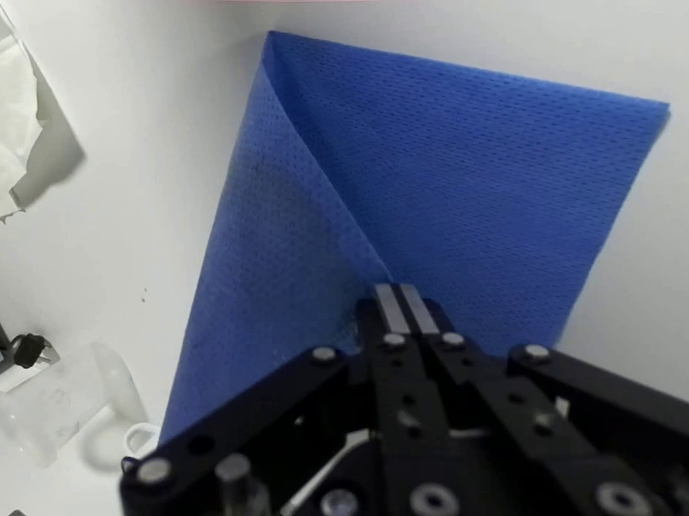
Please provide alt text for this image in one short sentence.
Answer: A black robotic gripper manipulates a partly folded blue cloth on a white surface.
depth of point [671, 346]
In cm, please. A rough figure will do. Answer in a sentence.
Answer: It's 26 centimetres away.
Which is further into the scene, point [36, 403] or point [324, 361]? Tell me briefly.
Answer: Point [36, 403], by depth.
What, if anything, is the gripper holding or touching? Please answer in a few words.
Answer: A blue cloth
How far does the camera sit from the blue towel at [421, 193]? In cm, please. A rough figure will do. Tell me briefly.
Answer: Depth: 28 centimetres.
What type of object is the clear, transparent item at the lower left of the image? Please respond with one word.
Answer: Container
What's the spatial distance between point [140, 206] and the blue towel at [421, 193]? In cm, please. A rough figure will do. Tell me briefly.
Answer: Best guess: 26 centimetres.
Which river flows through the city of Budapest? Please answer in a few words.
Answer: The Danube River
